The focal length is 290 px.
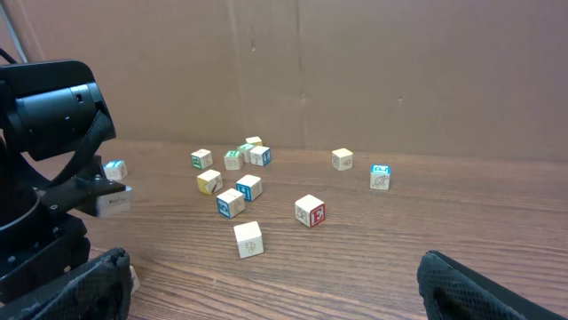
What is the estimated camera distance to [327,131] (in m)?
0.63

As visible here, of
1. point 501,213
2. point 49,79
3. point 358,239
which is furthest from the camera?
point 501,213

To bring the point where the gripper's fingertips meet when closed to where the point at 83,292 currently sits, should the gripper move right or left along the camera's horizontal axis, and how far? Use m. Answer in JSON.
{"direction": "left", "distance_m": 0.050}

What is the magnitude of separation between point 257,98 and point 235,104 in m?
0.06

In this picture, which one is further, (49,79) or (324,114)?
(324,114)

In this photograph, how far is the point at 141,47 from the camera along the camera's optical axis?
0.69 m

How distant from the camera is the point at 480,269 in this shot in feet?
1.03

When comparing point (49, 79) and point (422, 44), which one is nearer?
point (49, 79)

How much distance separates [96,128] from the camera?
8.78 inches

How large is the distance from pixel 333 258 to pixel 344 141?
328mm

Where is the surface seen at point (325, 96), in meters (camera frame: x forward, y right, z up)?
(0.598, 0.091, 0.129)

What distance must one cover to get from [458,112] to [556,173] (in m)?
0.18

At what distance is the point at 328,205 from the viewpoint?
1.472 ft

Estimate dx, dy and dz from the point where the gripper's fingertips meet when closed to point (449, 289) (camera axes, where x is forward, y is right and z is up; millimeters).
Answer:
(-16, 46, -1)

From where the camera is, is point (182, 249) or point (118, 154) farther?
point (118, 154)

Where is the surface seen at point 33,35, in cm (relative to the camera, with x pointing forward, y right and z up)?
(80.3, -69.8, 34.8)

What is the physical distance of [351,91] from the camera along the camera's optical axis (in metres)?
0.58

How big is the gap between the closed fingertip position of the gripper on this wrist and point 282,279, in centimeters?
25.1

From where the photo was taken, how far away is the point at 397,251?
0.35m

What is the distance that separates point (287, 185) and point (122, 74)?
0.56 m

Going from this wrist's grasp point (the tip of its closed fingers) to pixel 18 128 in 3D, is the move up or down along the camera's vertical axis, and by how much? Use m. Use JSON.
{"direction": "up", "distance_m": 0.056}

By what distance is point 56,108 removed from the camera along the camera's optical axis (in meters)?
0.21

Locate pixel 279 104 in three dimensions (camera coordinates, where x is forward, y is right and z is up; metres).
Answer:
(0.637, -0.005, 0.120)

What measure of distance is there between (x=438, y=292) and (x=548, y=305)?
29.8 cm

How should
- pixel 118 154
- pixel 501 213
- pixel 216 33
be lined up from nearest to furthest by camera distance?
1. pixel 501 213
2. pixel 216 33
3. pixel 118 154

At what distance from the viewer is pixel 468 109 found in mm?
527

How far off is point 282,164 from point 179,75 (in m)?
0.34
